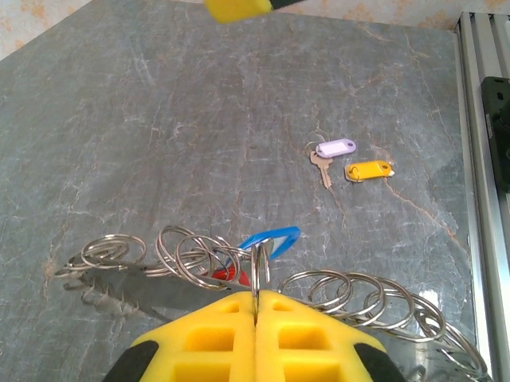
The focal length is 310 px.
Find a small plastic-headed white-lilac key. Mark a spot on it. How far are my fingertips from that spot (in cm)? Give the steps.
Where the fingertips would meet: at (255, 307), depth ≈ 9.4 cm
Small plastic-headed white-lilac key: at (337, 147), depth ≈ 35.9 cm
Forward = object depth - fingertip depth = 35.9 - 9.4 = 26.5 cm
Right of the fingertips ≈ 9.8 cm
Down from the fingertips ≈ -8.5 cm
Straight-line distance = √(forward² + right² + down²) = √(26.5² + 9.8² + (-8.5)²) = 29.5 cm
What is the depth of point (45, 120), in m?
0.419
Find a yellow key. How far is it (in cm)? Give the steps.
Pixel: (376, 169)
Edge pixels: (345, 174), (392, 168)
Apparent span = √((392 - 345)² + (174 - 168)²) = 47 px
True span ≈ 5.2 cm
Depth = focal length × true span / apparent span = 310 × 5.2 / 47 = 34.3 cm
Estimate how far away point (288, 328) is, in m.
0.071
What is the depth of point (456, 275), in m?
0.267
